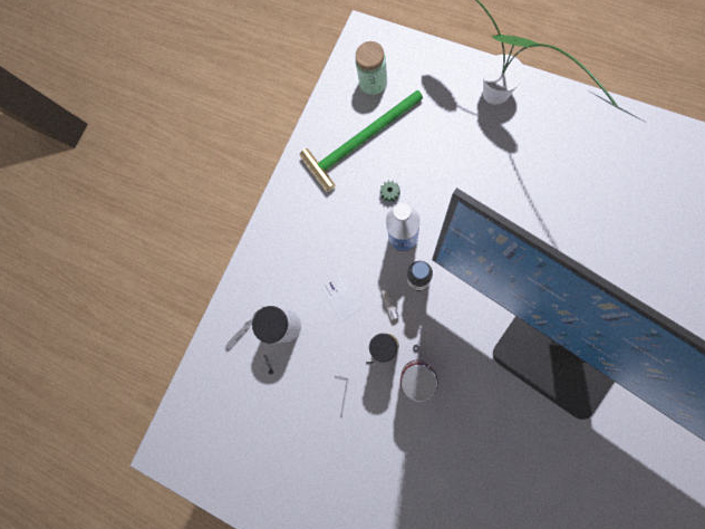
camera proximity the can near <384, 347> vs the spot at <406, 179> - the can near <384, 347>
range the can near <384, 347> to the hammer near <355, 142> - 47 centimetres
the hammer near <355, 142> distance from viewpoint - 97 centimetres
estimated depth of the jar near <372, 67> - 90 centimetres
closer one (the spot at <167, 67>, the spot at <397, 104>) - the spot at <397, 104>
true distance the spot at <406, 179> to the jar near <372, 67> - 25 centimetres
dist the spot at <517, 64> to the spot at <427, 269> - 49 centimetres
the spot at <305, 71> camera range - 194 centimetres
